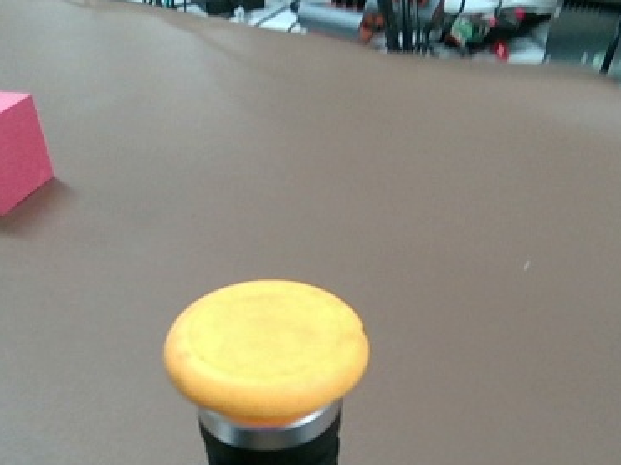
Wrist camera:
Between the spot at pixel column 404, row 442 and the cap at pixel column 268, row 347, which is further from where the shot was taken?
spot at pixel column 404, row 442
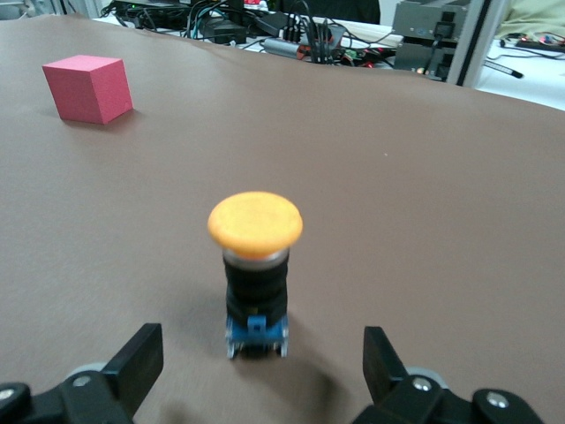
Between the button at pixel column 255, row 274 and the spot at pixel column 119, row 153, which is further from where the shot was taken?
spot at pixel column 119, row 153
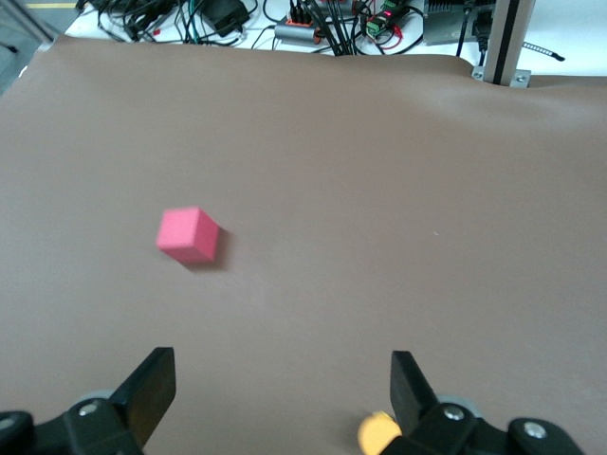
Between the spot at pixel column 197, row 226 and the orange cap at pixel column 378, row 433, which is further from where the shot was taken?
spot at pixel column 197, row 226
